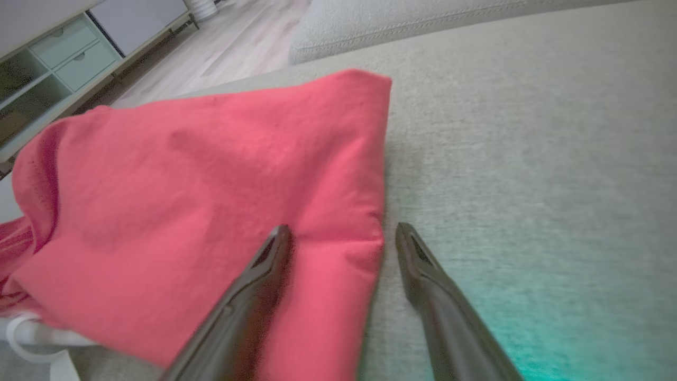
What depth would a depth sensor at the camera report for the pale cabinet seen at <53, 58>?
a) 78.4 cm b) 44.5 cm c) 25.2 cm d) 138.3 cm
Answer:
d
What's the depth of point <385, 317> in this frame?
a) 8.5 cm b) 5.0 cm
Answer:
a
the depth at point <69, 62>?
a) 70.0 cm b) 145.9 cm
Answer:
b
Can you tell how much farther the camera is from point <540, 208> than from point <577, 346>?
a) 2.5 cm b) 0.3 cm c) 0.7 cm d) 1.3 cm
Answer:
a
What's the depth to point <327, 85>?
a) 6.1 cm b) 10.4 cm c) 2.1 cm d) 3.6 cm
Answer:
b
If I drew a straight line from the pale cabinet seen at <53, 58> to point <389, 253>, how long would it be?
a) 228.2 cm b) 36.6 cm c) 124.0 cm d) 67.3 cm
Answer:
a
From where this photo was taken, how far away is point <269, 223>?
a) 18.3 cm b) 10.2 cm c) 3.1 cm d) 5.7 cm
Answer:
b
